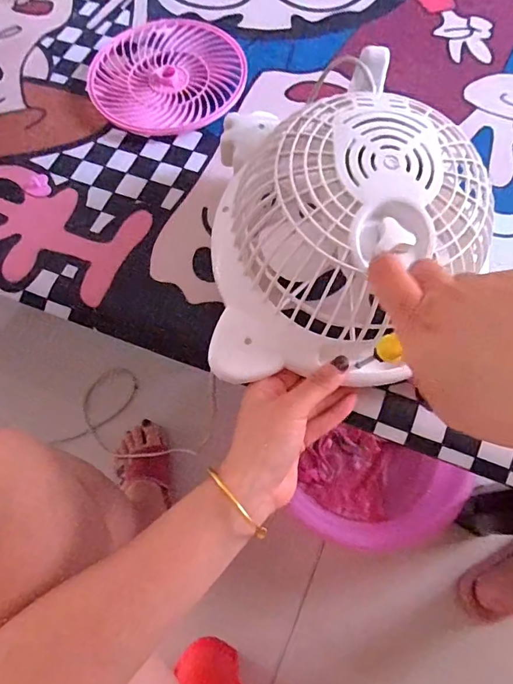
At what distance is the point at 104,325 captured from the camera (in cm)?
43.7

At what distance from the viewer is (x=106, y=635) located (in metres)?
0.294

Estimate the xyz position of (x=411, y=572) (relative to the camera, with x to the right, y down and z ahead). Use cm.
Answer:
(24.8, 36.8, 72.5)

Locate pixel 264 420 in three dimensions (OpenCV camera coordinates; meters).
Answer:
(0.006, 0.057, 0.330)

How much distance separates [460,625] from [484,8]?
2.835 feet

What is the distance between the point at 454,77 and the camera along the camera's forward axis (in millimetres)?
532

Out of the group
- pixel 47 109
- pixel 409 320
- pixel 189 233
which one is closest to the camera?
pixel 409 320

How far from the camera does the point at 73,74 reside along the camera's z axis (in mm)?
563

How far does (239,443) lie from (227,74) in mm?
440

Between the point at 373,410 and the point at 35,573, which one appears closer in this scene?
the point at 35,573

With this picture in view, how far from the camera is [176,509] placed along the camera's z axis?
0.308 meters

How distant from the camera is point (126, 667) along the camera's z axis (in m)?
0.297

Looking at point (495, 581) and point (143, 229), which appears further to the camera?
point (495, 581)

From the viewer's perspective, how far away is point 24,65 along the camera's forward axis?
56.6 centimetres

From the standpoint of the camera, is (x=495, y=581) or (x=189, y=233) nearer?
(x=189, y=233)

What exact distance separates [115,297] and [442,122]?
319 millimetres

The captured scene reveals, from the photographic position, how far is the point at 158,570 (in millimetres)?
301

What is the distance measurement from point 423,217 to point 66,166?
0.397 m

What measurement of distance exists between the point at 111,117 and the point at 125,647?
51.7 centimetres

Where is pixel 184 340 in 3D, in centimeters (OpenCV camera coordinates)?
(-6.9, -0.1, 43.6)

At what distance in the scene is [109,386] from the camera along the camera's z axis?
86.0cm

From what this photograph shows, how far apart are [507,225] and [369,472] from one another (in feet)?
1.540

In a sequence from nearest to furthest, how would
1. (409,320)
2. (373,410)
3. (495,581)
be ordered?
1. (409,320)
2. (373,410)
3. (495,581)
